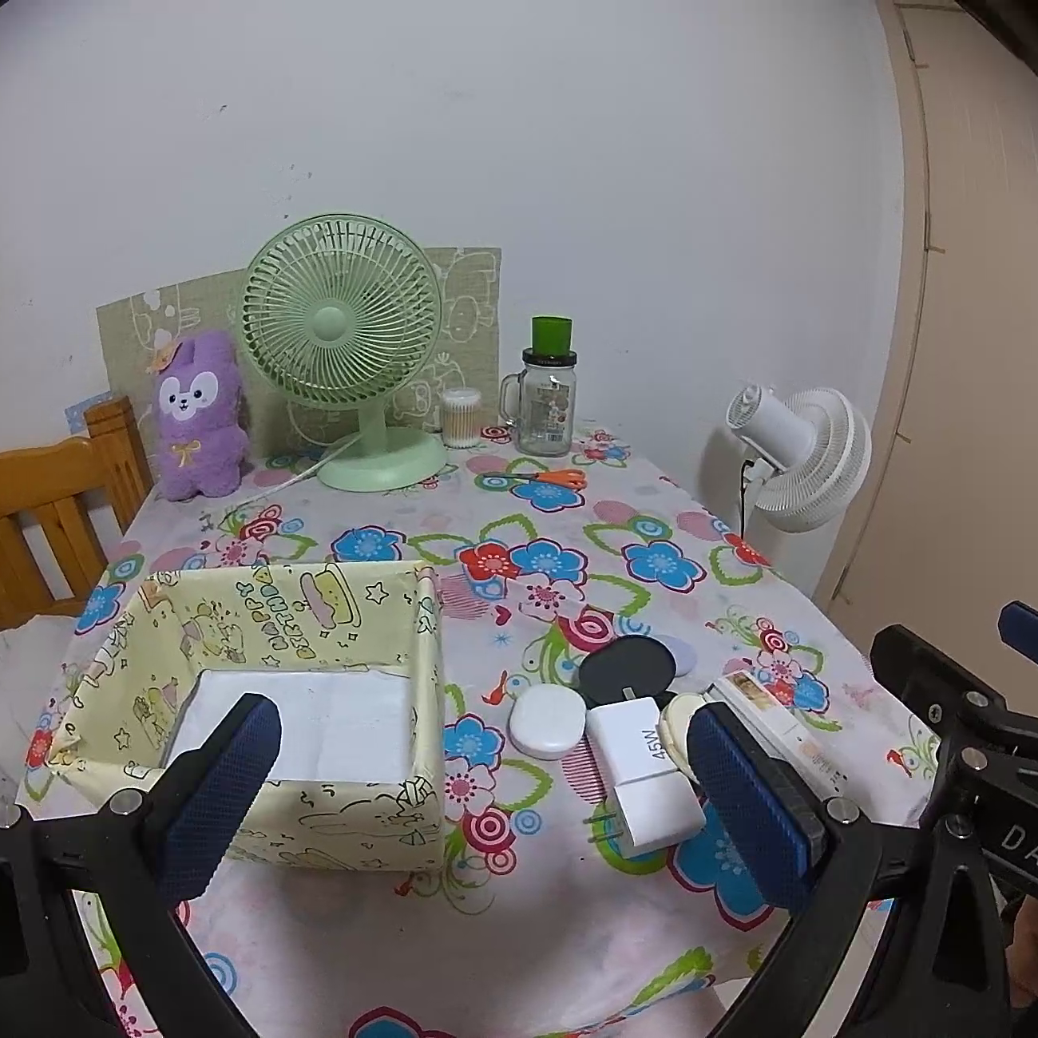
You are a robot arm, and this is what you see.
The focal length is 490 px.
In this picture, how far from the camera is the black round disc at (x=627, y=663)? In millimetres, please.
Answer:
327 millimetres.
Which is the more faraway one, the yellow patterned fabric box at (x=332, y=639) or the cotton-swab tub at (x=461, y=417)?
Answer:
The cotton-swab tub.
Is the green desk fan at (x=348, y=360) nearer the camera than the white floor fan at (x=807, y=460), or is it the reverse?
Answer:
The green desk fan.
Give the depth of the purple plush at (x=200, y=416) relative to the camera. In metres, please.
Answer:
0.530 metres.
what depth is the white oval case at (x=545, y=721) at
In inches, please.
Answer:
11.4 inches.
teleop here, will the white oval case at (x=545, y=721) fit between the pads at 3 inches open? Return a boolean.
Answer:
True
